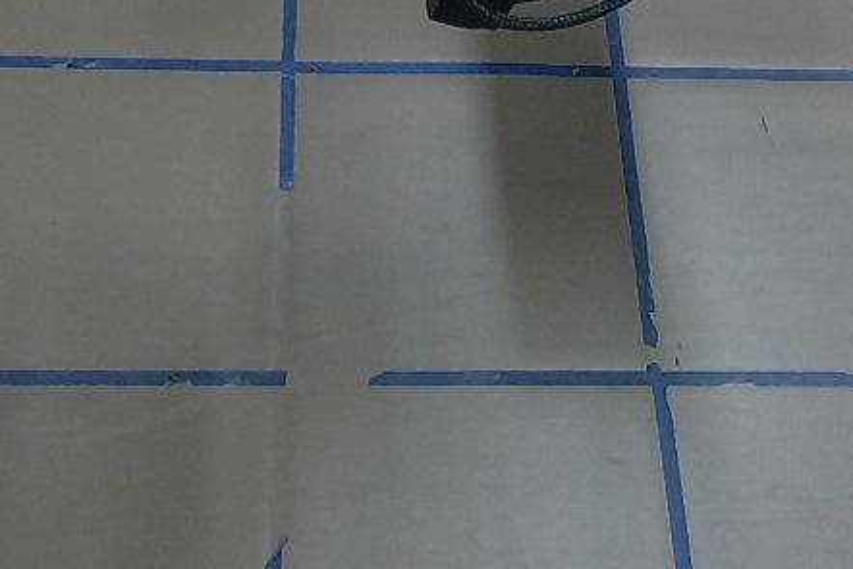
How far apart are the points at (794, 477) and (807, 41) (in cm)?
33.6
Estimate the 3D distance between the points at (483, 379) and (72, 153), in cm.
32.3
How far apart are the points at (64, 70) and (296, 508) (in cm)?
35.7
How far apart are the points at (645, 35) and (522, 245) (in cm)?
20.4
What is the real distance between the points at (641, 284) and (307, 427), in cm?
24.4
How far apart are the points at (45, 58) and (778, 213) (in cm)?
52.9
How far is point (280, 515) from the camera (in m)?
0.805
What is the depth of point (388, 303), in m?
0.883
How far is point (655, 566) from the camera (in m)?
0.804
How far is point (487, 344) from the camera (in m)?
0.867
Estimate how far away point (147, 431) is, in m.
0.830
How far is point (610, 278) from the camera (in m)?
0.900
